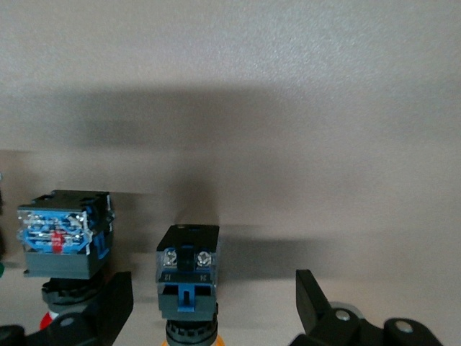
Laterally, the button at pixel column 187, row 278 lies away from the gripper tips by 12 millimetres left.
